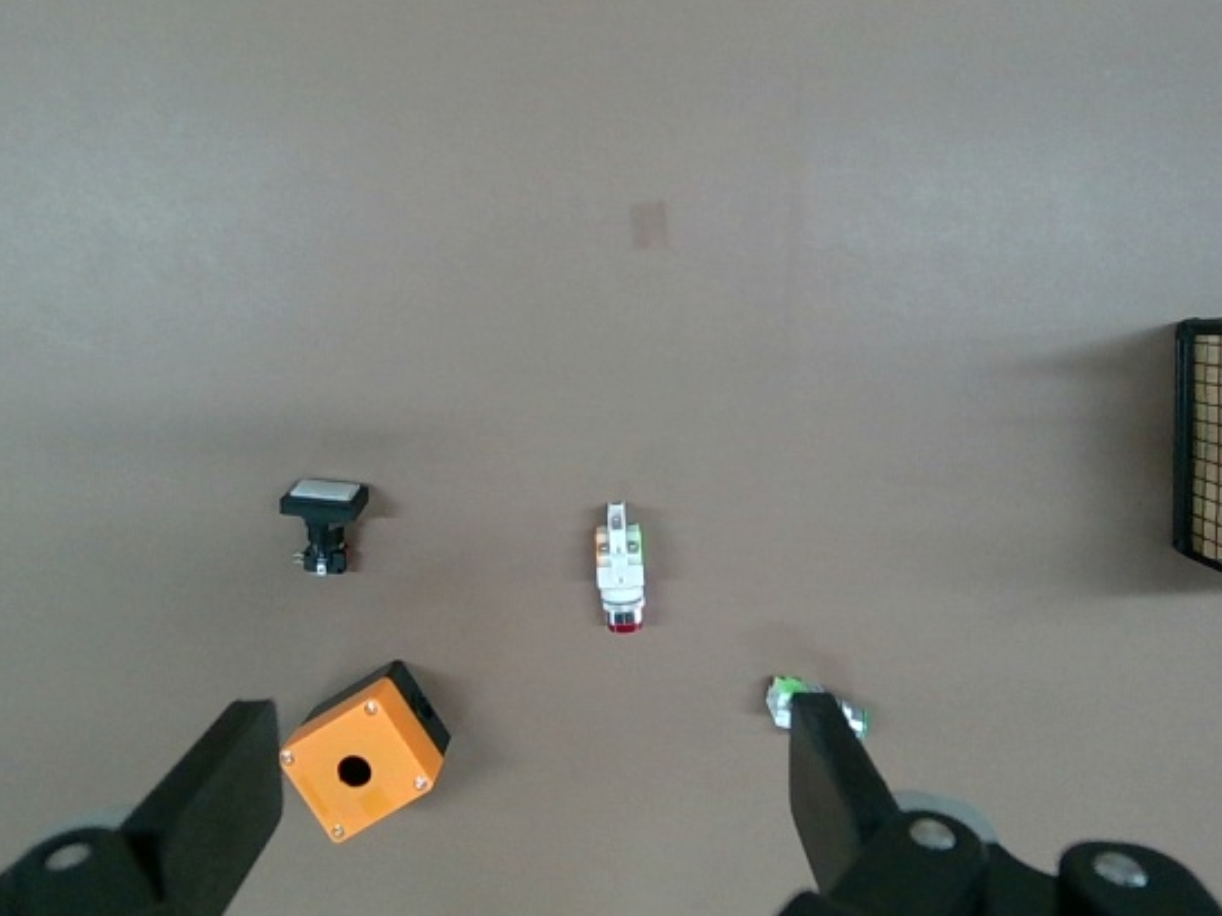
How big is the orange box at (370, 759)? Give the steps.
True size ≈ 8.0 cm
Opposite edges: (334, 698), (400, 808)
Apparent size = √((400 − 334)² + (808 − 698)²) = 128 px
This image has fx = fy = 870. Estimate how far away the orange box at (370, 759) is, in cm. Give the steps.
Distance = focal length × true size / apparent size = 870 × 8.0 / 128 = 54.4 cm
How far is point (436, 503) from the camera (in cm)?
59.1
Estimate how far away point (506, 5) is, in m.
0.554
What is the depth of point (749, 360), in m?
0.576
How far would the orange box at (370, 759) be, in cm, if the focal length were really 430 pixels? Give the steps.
Distance = focal length × true size / apparent size = 430 × 8.0 / 128 = 26.9 cm
